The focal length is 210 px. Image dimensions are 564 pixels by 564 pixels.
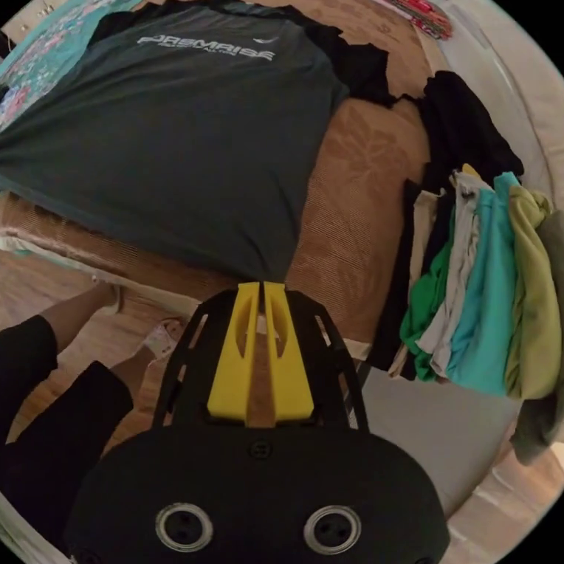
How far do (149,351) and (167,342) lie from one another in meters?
0.083

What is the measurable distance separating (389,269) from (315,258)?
0.486ft

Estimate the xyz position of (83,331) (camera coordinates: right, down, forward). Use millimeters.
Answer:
(-946, 237, 687)

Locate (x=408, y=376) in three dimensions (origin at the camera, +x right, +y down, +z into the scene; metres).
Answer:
(0.221, 0.156, 0.300)

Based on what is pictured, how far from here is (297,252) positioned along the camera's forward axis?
297 millimetres

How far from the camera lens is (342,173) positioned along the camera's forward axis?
313mm

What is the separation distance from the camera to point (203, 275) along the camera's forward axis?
0.838ft

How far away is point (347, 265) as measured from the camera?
321 millimetres

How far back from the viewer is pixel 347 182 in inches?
12.43

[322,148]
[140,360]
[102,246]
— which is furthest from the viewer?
[140,360]

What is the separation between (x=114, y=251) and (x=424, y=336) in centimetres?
46.8

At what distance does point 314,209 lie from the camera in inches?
11.93

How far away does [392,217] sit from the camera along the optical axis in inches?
13.46

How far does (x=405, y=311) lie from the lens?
329 mm

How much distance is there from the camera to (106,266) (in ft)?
0.720

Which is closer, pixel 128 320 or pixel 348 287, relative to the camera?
pixel 348 287

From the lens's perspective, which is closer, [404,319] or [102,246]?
[102,246]

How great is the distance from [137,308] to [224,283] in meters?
0.753

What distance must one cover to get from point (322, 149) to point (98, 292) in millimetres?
880

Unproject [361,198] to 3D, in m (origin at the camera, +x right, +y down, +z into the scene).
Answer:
(0.135, -0.139, 0.323)

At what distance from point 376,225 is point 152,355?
86.0 cm

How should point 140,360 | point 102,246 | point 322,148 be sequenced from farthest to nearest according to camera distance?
point 140,360 → point 322,148 → point 102,246
